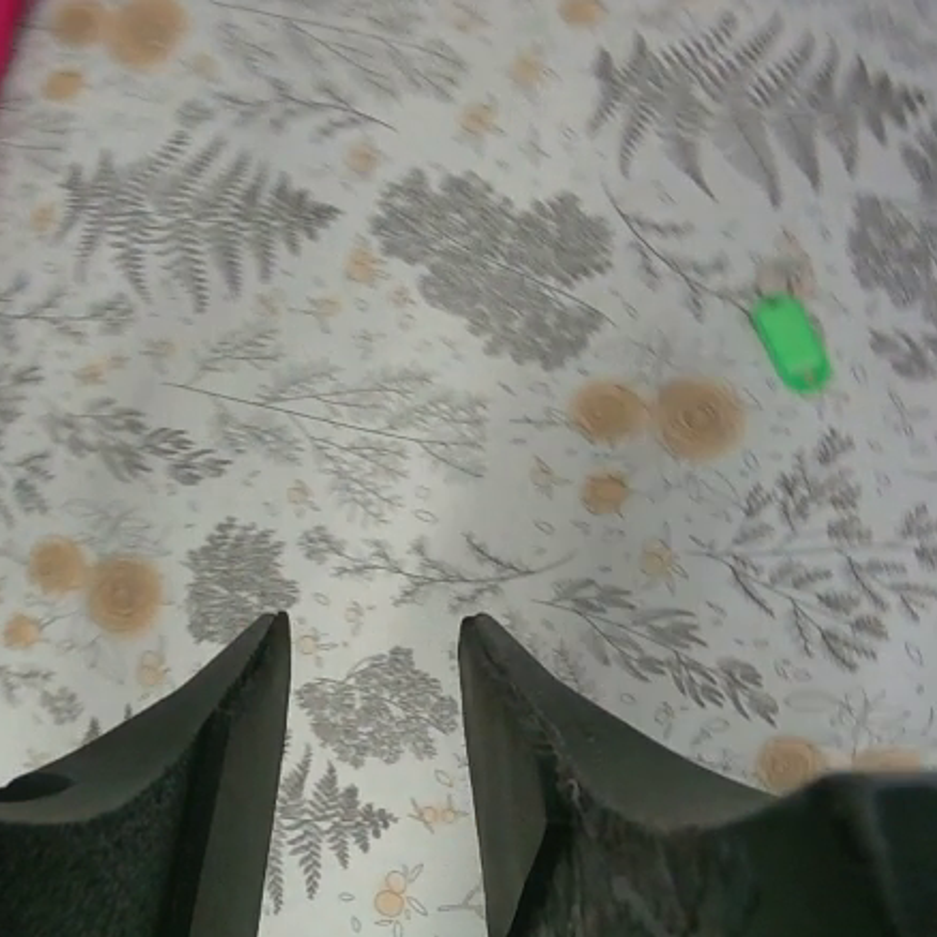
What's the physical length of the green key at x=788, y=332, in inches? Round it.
2 in

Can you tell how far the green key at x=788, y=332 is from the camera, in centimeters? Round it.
38 cm

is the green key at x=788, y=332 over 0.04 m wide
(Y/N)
N

